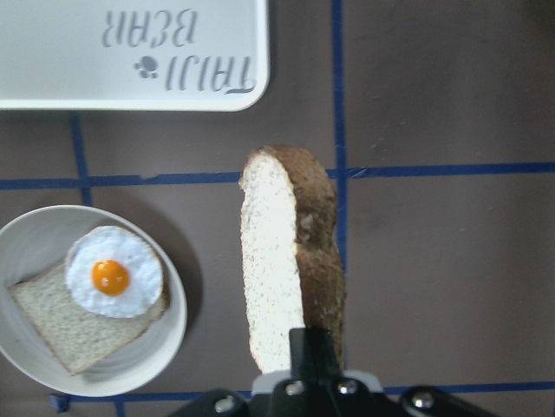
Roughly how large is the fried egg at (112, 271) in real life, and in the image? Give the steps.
True size ≈ 8.6 cm
Endpoints: (65, 271), (161, 271)
Size in the image = 161 − 65 = 96 px
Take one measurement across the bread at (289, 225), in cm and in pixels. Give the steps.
True size ≈ 8.0 cm
Endpoints: (282, 145), (298, 327)
Size in the image = √((298 − 282)² + (327 − 145)²) = 183 px
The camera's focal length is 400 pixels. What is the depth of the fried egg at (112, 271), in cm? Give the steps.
Depth = focal length × true size / size in the image = 400 × 8.6 / 96 = 35.8 cm
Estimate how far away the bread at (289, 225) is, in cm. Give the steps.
Depth = focal length × true size / size in the image = 400 × 8.0 / 183 = 17.5 cm
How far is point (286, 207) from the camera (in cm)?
17.2
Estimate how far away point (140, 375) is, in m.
0.402
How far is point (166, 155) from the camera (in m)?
0.373
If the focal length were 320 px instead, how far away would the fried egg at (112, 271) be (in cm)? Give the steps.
Depth = focal length × true size / size in the image = 320 × 8.6 / 96 = 28.7 cm
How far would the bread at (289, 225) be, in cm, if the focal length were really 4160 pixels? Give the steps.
Depth = focal length × true size / size in the image = 4160 × 8.0 / 183 = 181.9 cm
